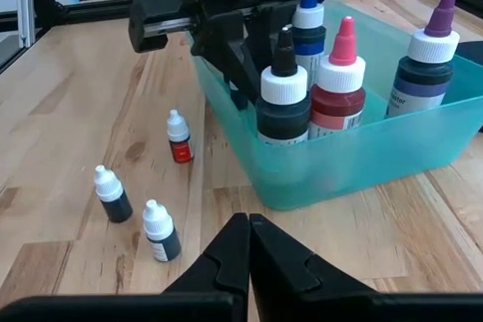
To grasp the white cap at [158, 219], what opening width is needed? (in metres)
Just about 0.018 m.

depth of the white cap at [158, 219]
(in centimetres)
19.6 cm or so.

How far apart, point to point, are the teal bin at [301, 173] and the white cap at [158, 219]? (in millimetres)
approx 94 mm

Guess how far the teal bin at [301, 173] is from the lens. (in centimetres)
I'd say 20.7 cm.

